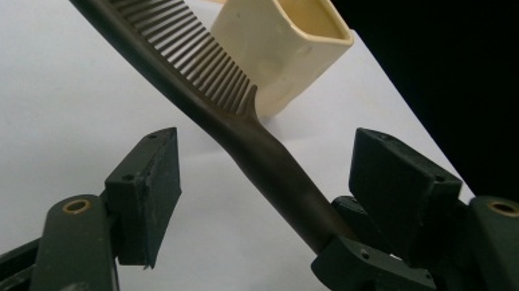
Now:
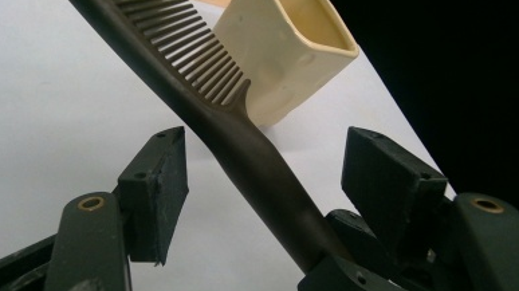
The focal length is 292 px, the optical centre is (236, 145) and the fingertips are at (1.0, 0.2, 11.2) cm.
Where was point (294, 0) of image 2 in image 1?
out of view
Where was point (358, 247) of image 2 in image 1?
[360, 224]
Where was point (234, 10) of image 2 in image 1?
[231, 7]
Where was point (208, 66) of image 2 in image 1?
[211, 68]
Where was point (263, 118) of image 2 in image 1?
[265, 109]
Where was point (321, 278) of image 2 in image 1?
[330, 257]
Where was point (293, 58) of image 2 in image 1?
[290, 50]
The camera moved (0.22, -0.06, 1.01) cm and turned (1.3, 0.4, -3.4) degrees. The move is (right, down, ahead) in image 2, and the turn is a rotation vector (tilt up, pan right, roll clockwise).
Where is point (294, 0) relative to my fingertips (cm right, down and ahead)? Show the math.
Same point in image 1: out of view, so can't triangulate
Depth by eye ~ 24.7 cm
Right of the camera = (x - centre x) * depth / focal length = (294 - 236) * 24.7 / 292 = 4.9 cm
Down from the camera = (y - centre y) * depth / focal length = (0 - 145) * 24.7 / 292 = -12.3 cm
From the fingertips = (right, down, depth) - fingertips = (4.9, -12.3, 24.7) - (1.0, 0.2, 11.2) = (3.9, -12.5, 13.5) cm
Is that point where the fingertips would close? no
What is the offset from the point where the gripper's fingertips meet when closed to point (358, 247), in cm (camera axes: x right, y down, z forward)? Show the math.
Same point in image 1: (360, 224)
Lens distortion: small
With the camera's turn undone = (360, 224) rotated by (-1.3, -0.4, 3.4) degrees = (353, 238)
Disparity in y = 238 - 247 = -9 px, too small to triangulate
Depth by eye ~ 9.6 cm
Right of the camera = (x - centre x) * depth / focal length = (358 - 236) * 9.6 / 292 = 4.0 cm
Down from the camera = (y - centre y) * depth / focal length = (247 - 145) * 9.6 / 292 = 3.4 cm
From the fingertips = (right, down, depth) - fingertips = (4.0, 3.4, 9.6) - (1.0, 0.2, 11.2) = (3.0, 3.2, -1.6) cm
Is that point where the fingertips would close? no
